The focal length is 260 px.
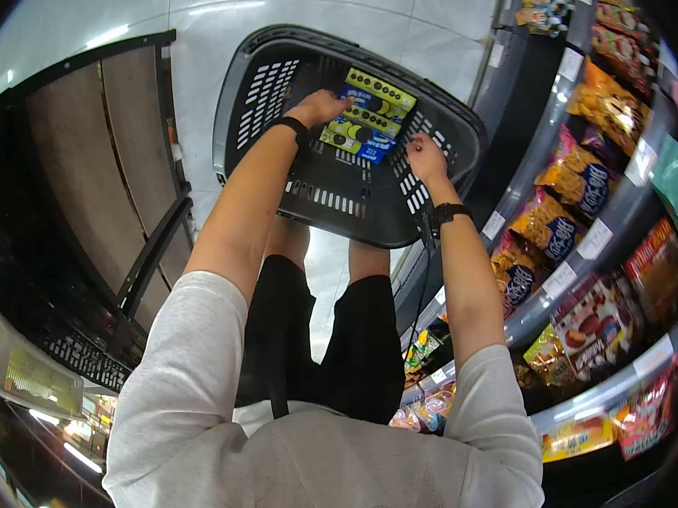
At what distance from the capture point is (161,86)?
607mm

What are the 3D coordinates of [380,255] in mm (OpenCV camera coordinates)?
(109, 3, 678)

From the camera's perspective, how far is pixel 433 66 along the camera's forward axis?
62.2 cm

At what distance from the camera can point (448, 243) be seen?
38.4cm

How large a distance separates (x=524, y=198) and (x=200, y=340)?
72.7cm

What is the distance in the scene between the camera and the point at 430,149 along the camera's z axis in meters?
0.472

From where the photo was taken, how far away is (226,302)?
20.2 cm

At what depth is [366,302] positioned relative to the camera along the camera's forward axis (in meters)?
0.591

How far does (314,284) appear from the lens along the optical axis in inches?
60.08

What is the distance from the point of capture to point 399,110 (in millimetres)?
708

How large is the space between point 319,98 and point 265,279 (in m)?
0.384

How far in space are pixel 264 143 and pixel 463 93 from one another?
2.573ft

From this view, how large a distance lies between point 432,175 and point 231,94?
394mm

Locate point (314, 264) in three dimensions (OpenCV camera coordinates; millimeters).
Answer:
(-135, 60, 1447)

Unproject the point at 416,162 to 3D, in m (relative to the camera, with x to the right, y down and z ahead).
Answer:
(0.150, -0.176, 0.466)

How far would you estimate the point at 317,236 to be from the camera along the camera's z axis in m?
1.375

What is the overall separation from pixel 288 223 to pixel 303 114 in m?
0.389

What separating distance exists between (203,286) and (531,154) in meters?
0.725
